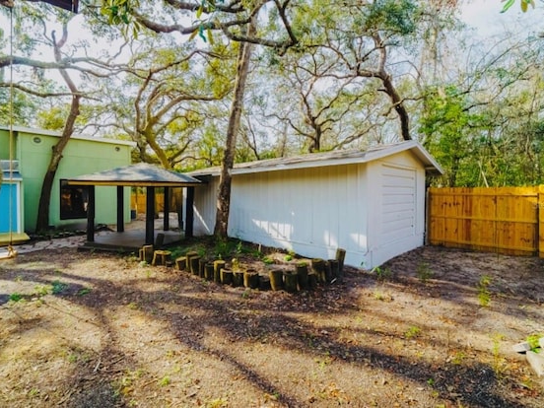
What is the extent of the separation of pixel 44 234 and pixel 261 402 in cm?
1105

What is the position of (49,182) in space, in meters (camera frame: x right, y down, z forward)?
(-8.07, -0.77, 10.94)

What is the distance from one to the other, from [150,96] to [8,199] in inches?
283

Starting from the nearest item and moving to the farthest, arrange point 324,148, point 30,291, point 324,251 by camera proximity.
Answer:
point 30,291 → point 324,251 → point 324,148

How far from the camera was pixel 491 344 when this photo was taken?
142 inches

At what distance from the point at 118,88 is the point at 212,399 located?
47.0ft

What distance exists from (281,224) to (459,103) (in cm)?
669

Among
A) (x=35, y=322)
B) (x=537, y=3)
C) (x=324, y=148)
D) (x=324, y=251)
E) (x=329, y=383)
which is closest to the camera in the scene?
(x=329, y=383)

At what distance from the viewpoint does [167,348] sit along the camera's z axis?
11.4 ft

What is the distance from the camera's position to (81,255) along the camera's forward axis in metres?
7.66

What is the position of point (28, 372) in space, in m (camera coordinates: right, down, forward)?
(-2.41, 1.66, 2.98)

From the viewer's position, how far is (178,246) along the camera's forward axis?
8.40 m

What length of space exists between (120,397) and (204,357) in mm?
875

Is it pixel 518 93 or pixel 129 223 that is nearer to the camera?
pixel 518 93

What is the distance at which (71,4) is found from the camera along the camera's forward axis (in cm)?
285

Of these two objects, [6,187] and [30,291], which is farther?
[6,187]

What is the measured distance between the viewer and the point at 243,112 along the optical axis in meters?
17.2

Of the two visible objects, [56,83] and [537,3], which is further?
[56,83]

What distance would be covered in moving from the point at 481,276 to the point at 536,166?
5.93 m

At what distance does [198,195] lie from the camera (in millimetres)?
11478

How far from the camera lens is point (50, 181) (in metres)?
11.0

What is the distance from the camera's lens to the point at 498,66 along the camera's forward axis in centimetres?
933

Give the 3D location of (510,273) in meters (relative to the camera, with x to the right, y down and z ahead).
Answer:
(4.85, 1.42, 6.32)
